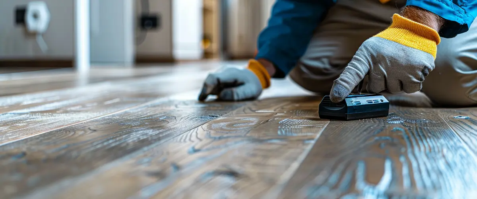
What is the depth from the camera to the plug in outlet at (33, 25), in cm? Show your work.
Edge pixels: (43, 0), (43, 52)
Actual size across the line of sight ≈ 39.9 cm
Size in the image = 52 − 0 = 52 px
Focal length ≈ 430 px
Distance from the camera = focal length × actual size / size in the image = 430 × 39.9 / 52 = 329.9 cm
